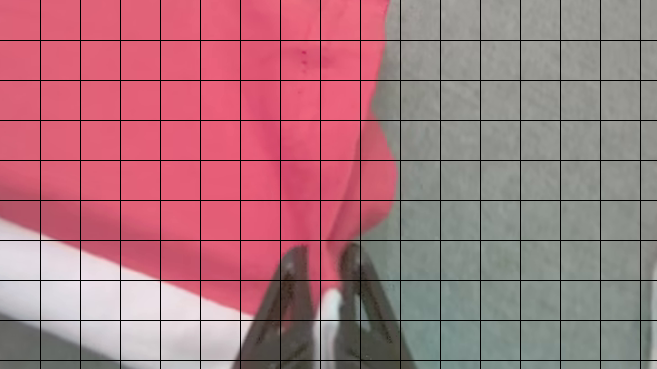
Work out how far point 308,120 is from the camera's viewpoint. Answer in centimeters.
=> 14.3
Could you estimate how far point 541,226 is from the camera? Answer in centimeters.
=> 16.9
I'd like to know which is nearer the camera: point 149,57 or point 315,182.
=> point 315,182
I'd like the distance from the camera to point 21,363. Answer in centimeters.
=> 12.9
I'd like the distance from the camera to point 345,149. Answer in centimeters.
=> 13.6
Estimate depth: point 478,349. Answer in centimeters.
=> 14.8
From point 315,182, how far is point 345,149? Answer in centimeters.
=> 1.2
